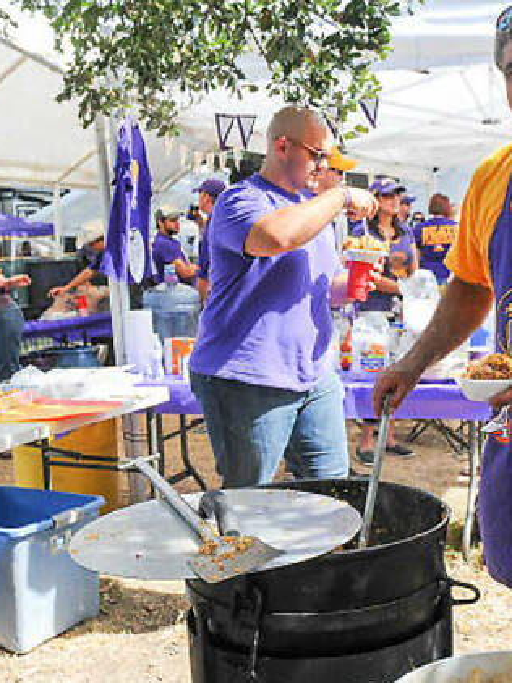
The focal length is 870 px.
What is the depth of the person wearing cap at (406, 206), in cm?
769.5
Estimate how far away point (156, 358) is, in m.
4.46
